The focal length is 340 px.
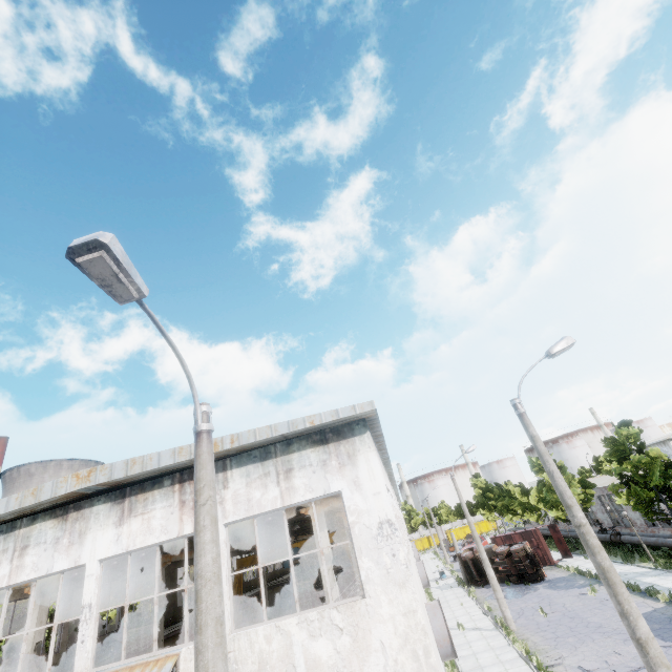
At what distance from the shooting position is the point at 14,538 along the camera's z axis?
11.1m

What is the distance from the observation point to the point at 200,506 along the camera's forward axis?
434 centimetres

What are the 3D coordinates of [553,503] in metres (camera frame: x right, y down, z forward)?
(21.99, 16.90, 33.91)

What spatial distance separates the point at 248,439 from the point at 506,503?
4995 cm

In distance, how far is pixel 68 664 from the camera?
56.3 feet

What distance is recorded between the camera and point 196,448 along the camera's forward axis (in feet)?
15.6

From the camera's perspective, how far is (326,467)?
34.1ft

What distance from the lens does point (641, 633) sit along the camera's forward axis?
696 cm

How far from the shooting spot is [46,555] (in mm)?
10656

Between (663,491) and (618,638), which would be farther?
(663,491)

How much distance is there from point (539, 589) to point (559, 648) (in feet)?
39.4

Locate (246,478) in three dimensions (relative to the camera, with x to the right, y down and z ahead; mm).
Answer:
(-2858, 4529, 10695)

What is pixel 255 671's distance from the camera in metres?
8.39

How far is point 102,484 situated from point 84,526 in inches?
55.3

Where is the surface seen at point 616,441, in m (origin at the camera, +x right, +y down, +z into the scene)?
(19.76, 7.42, 23.64)

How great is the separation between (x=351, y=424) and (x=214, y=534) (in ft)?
22.9

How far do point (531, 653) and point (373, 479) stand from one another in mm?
15450

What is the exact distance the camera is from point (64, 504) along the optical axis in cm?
1158

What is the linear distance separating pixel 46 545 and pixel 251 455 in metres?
7.13

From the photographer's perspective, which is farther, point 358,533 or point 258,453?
point 258,453

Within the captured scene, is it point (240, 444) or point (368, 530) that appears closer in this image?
point (368, 530)

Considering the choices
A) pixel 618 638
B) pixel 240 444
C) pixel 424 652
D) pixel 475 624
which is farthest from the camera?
pixel 475 624

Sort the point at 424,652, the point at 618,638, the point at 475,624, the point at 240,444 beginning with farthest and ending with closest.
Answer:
the point at 475,624
the point at 618,638
the point at 240,444
the point at 424,652
